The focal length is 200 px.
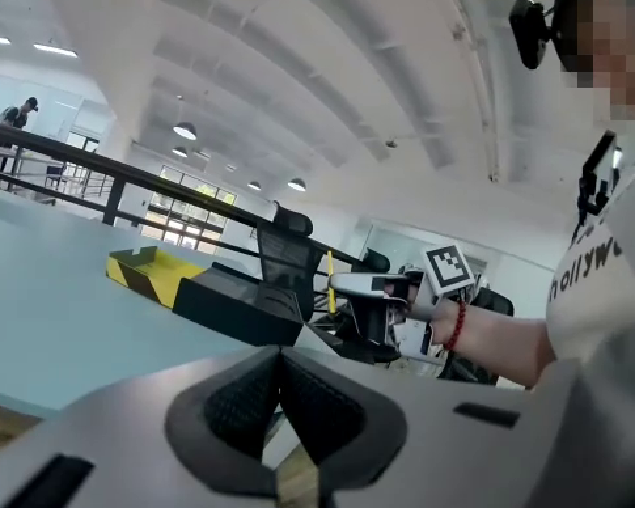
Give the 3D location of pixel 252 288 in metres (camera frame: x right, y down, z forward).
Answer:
(-0.160, 0.087, 0.467)

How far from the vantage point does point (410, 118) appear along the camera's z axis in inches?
121.92

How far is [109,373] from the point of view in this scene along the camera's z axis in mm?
135

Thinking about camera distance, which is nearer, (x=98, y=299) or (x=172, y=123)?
(x=98, y=299)

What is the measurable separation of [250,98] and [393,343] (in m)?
5.205

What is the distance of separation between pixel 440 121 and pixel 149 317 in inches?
172.15

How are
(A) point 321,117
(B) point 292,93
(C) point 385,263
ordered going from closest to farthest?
(C) point 385,263 → (B) point 292,93 → (A) point 321,117

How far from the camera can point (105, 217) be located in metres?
0.603

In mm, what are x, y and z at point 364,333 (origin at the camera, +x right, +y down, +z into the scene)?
(73, 118, 288)

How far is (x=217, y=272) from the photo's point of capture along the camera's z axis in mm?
479

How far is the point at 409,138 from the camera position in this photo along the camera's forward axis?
358.7 centimetres

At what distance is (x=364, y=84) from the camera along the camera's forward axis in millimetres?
2824

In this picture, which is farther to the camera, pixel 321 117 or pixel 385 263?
pixel 321 117

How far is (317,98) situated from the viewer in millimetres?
3400

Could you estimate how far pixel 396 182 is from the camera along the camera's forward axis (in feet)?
16.330

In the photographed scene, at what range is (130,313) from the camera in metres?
0.248

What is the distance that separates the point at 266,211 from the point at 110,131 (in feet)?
16.978

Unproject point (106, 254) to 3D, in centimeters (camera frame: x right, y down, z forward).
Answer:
(-56.9, 0.0, 35.8)

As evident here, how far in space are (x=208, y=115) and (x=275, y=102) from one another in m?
1.990

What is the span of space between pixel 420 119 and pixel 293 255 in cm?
371.9

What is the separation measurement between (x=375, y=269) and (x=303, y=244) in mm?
997

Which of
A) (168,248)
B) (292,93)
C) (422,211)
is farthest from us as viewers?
(422,211)

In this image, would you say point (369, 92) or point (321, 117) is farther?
point (321, 117)
